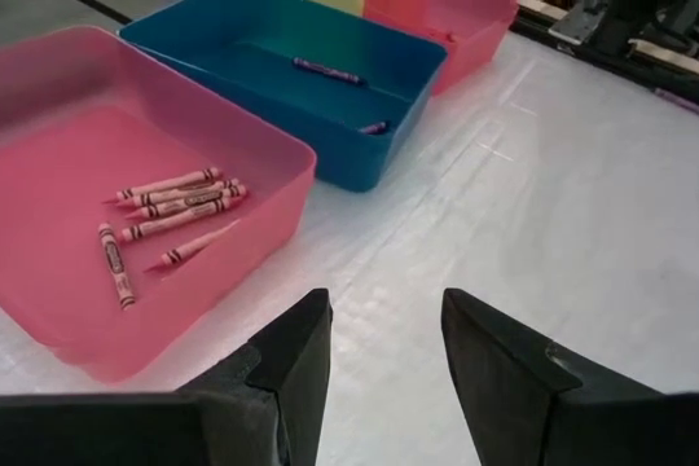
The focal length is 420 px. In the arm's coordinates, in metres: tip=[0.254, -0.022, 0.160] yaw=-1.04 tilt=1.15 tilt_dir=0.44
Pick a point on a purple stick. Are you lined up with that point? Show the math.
Purple stick: at (324, 70)
Where the gripper would land if lowered straight down: below the picture
Error right in the picture ≈ -0.014 m
Error up in the picture ≈ 0.418 m
Picture right, in the arm's axes = (cos(yaw), sin(yaw)) = (cos(-1.04), sin(-1.04)) = (0.506, -0.862)
Picture up, in the arm's axes = (-sin(yaw), cos(yaw)) = (0.862, 0.506)
Move = error right × picture right + error up × picture up = -0.014 × (0.506, -0.862) + 0.418 × (0.862, 0.506) = (0.353, 0.224) m
New position = tip + move = (0.254, -0.022) + (0.353, 0.224) = (0.607, 0.202) m
Length of the move = √(0.353² + 0.224²) = 0.418 m
Lined up (within 0.02 m)? 0.418 ≥ 0.02, so no
